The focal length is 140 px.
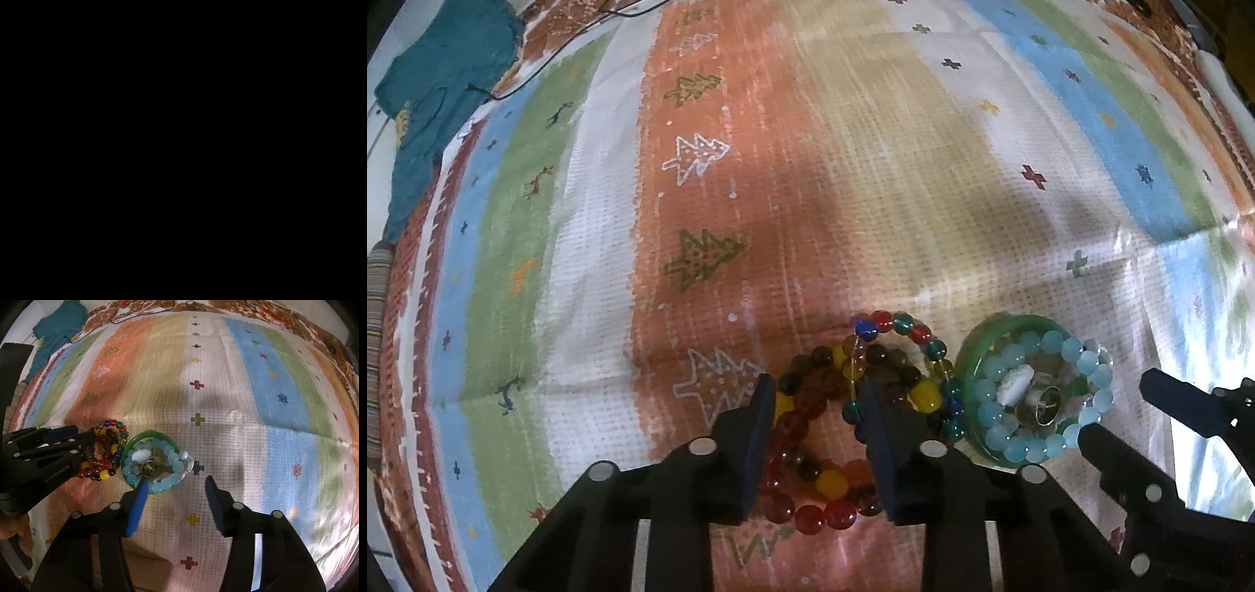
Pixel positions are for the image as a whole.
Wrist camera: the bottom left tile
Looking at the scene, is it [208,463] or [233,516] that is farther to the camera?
[208,463]

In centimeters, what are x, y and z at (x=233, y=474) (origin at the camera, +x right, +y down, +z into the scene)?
(5.9, 3.0, 13.9)

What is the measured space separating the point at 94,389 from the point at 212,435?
21.9 cm

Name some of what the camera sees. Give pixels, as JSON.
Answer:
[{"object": "bangle", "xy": [152, 436]}]

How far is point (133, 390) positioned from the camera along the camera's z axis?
0.189 metres

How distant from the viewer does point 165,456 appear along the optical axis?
14.9 cm

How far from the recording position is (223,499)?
3.37 inches

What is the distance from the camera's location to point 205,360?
19.3 cm

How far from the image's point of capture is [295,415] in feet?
0.502

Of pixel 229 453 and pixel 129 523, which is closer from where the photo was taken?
pixel 129 523

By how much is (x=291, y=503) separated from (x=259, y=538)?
61 millimetres

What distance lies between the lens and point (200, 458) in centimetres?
14.9

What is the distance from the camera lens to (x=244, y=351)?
20.1 centimetres

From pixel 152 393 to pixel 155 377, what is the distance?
0.034 metres

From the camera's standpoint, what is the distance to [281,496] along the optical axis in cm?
12.6

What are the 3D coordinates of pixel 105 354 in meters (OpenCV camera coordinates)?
(-0.169, -0.210, 0.230)

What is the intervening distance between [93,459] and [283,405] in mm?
275
